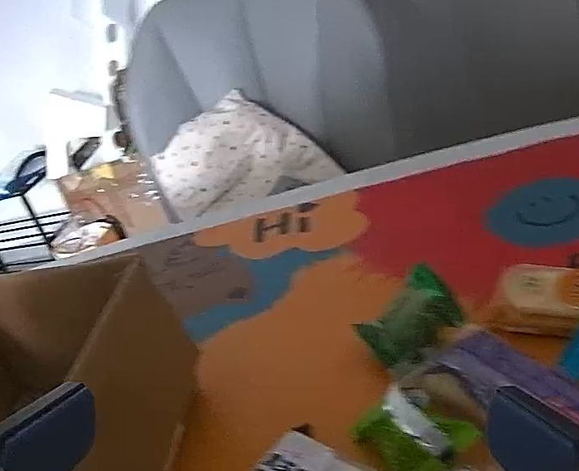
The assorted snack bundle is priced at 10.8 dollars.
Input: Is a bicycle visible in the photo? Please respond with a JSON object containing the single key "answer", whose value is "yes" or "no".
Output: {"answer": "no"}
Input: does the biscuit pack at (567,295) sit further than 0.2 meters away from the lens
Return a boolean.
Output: True
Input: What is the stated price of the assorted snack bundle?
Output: The stated price of the assorted snack bundle is 10.8 dollars.
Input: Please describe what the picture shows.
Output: The picture shows several colourful packets on a brightly patterned surface beside an open brown box, with a pale patterned pillow against grey upholstery in the background.
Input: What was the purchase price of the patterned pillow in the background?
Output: The photo cannot show that.
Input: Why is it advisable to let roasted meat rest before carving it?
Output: Resting allows the meat to retain more of its juices when it is carved.
